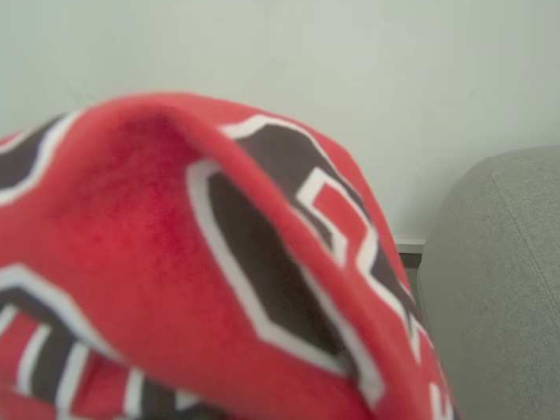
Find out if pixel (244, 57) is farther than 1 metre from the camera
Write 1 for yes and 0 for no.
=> 0
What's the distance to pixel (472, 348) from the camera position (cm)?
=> About 38.3 centimetres
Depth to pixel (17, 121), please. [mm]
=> About 663 millimetres
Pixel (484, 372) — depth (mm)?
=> About 353 millimetres
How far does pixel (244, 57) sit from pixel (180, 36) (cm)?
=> About 9.6 centimetres
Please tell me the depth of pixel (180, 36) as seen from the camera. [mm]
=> About 551 millimetres
